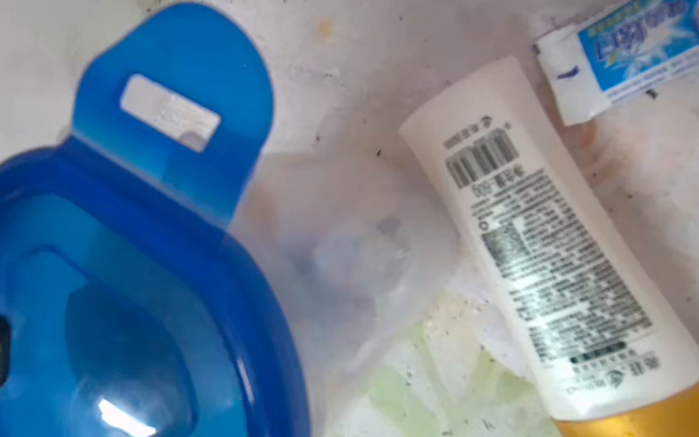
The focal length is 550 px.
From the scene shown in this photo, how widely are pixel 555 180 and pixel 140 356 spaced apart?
0.429ft

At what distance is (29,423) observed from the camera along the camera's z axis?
0.371 ft

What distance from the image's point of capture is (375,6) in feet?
0.702

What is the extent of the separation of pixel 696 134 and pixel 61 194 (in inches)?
7.02

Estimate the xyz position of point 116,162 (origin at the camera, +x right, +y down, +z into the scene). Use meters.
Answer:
(-0.044, -0.010, 0.098)

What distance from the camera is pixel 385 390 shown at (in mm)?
234

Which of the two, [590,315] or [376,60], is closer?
[590,315]

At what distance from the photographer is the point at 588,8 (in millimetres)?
194

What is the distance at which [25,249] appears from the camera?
106 mm

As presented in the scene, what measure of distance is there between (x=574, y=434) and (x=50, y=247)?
165 mm

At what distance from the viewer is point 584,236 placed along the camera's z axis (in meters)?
0.181

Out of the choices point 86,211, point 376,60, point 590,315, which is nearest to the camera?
point 86,211

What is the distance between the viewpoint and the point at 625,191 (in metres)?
0.198

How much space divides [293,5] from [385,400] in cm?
15.3

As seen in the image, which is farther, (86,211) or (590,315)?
(590,315)

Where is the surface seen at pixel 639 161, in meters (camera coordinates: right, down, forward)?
(0.083, -0.016, 0.196)

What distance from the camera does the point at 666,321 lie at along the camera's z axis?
182 mm

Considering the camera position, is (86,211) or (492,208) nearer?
(86,211)

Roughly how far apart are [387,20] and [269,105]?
0.128 metres

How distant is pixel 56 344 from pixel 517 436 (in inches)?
6.68

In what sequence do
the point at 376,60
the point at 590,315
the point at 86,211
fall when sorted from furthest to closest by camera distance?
the point at 376,60 → the point at 590,315 → the point at 86,211

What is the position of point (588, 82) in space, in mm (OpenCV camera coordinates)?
(68, -38, 190)

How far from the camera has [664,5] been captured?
7.03 inches
